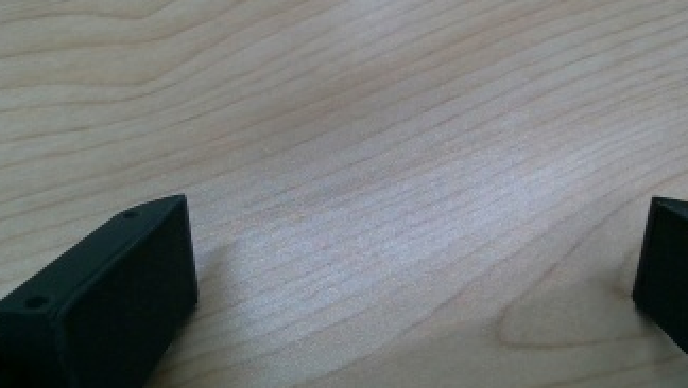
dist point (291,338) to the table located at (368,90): 6.4 centimeters
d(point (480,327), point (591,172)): 4.6 centimeters
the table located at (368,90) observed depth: 11.9 centimeters
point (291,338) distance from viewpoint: 9.3 centimeters
